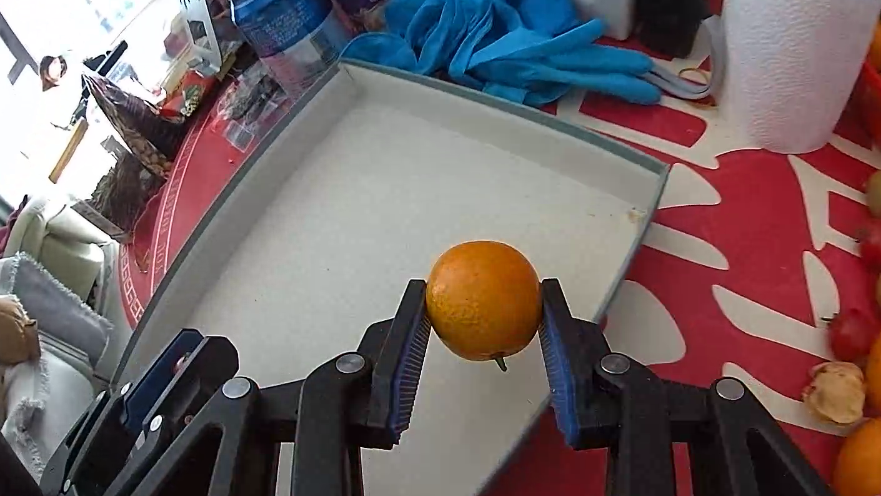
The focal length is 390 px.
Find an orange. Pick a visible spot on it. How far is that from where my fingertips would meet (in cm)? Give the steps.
Where the fingertips would meet: at (487, 297), depth ≈ 12.9 cm
Orange: at (483, 309), depth ≈ 9.7 cm
Ahead = object depth - fingertip depth = 9.7 - 12.9 = -3.2 cm
Right of the fingertips ≈ -0.1 cm
Down from the fingertips ≈ -0.6 cm
Total distance = √(ahead² + right² + down²) = √((-3.2)² + (-0.1)² + (-0.6)²) = 3.3 cm
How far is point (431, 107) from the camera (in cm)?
20.9
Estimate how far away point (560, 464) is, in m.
0.115
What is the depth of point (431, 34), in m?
0.217
